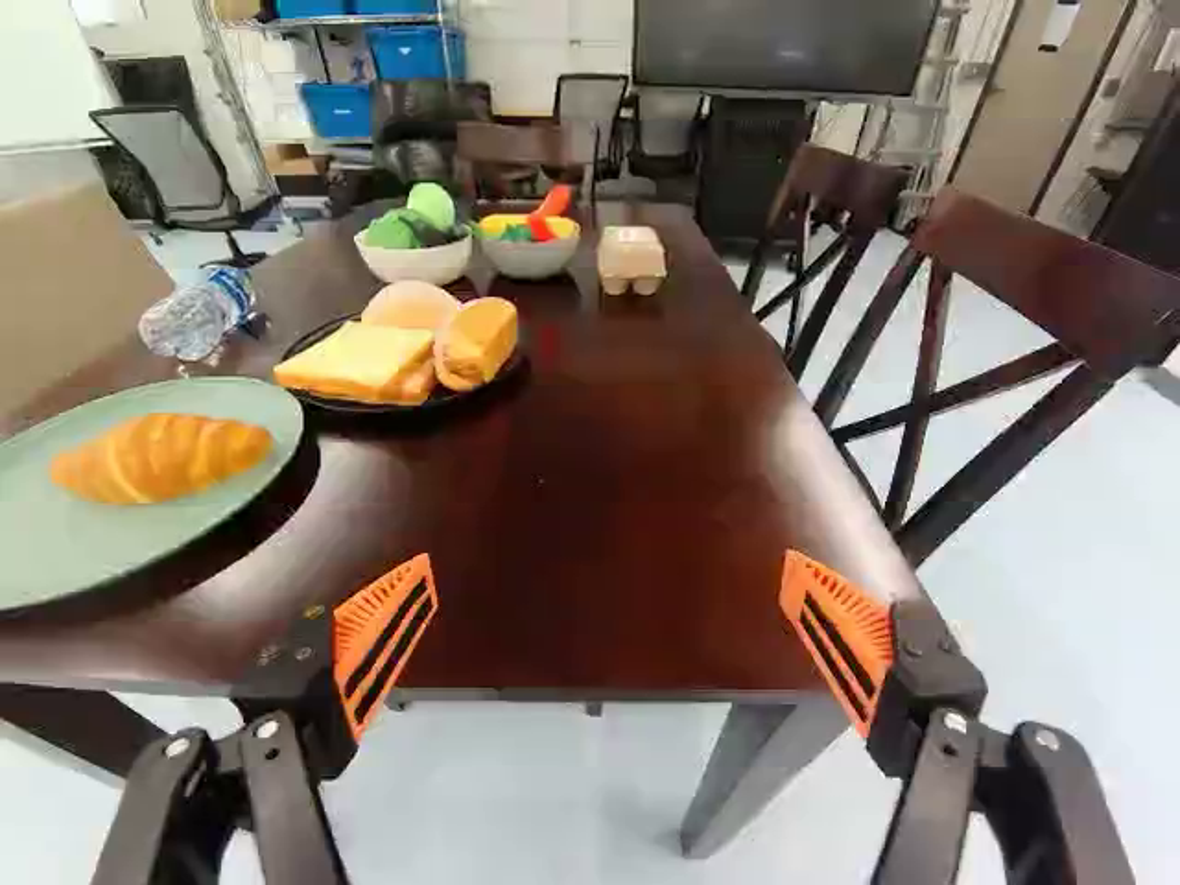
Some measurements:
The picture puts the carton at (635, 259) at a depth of 62.0 cm.
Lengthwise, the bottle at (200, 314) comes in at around 14.0 cm.
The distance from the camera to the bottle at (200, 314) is 46.6 cm.
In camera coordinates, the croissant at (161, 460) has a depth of 31.0 cm.
